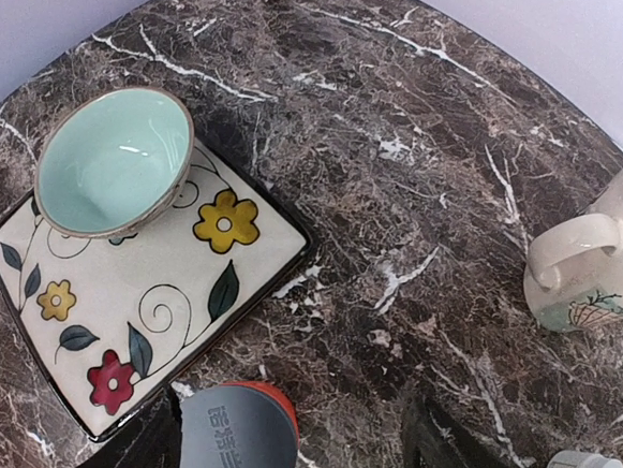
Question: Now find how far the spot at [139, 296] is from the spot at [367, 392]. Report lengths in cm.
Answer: I get 16.9 centimeters.

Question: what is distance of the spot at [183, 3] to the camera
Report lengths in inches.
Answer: The camera is 15.6 inches from the spot at [183, 3].

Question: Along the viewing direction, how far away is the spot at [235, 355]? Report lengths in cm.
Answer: The spot at [235, 355] sits about 23.4 centimeters away.

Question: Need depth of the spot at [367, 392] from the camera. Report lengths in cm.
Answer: About 22.8 centimeters.

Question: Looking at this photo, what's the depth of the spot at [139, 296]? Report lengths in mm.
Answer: I'd say 236 millimeters.

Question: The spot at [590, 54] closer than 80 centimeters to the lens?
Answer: Yep.

